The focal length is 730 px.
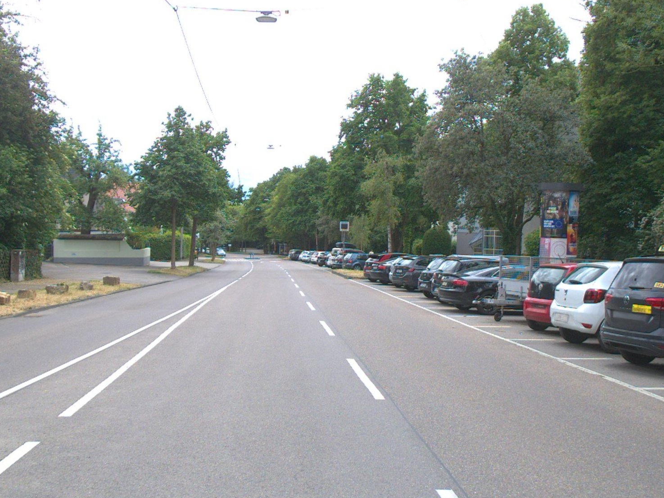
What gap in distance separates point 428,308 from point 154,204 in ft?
87.4

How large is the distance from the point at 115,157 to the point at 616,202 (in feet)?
118

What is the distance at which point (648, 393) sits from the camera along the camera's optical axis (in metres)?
8.73

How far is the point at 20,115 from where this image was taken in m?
25.9

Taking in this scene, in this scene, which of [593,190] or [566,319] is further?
[593,190]

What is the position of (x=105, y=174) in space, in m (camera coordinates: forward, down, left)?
(52.79, -5.20, 16.63)

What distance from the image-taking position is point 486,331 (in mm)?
15426

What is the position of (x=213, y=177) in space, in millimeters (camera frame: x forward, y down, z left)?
(44195, -4173, 7220)

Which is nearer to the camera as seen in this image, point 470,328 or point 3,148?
point 470,328

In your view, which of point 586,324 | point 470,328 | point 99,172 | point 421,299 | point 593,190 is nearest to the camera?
point 586,324

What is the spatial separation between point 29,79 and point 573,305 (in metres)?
20.6

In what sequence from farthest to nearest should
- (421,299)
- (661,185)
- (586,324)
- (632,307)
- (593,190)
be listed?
(593,190) > (661,185) > (421,299) > (586,324) > (632,307)

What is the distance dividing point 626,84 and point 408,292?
1359 cm

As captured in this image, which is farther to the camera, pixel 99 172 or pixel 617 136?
pixel 99 172

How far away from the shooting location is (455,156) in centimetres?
3086

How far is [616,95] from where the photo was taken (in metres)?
32.0

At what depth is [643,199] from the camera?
31.9 m

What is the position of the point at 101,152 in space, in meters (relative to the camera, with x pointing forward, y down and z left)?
(53.89, -6.89, 17.23)

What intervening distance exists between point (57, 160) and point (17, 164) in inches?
140

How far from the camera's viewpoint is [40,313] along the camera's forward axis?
17973 millimetres

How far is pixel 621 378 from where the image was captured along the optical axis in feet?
32.1

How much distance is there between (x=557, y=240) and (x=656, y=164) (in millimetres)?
6597

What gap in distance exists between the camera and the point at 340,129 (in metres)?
60.2
